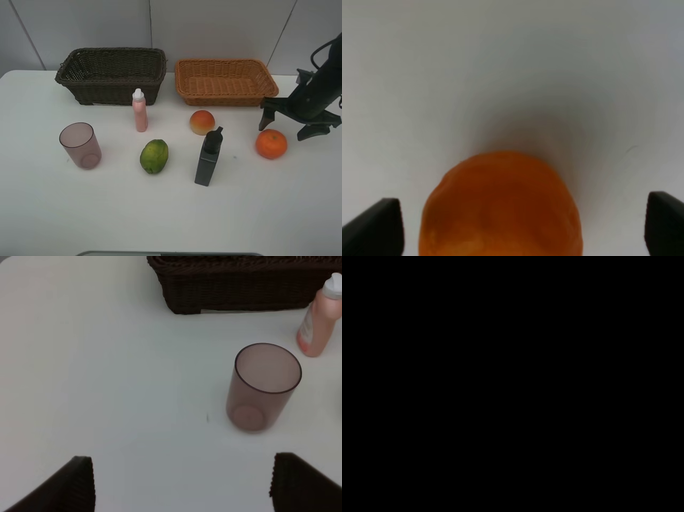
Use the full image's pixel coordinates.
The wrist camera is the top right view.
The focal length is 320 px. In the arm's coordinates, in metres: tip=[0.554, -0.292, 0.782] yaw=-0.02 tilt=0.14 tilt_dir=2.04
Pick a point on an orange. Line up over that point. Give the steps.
Orange: pixel (499, 208)
Going straight down, the gripper lands at: (524, 212)
Error right in the picture: about -0.009 m
Error up in the picture: about 0.003 m
Picture right, in the arm's axes = (cos(yaw), sin(yaw)) = (cos(-0.02), sin(-0.02)) = (1.000, -0.020)
Picture up, in the arm's axes = (-sin(yaw), cos(yaw)) = (0.020, 1.000)
Move = error right * picture right + error up * picture up = -0.009 * (1.000, -0.020) + 0.003 * (0.020, 1.000) = (-0.009, 0.003) m
Goal = tip + move = (0.554, -0.292) + (-0.009, 0.003) = (0.545, -0.289) m
Distance to move = sqrt((-0.009)^2 + 0.003^2) = 0.009 m
Lined up to begin with (within 0.02 m)? 0.009 < 0.02, so yes
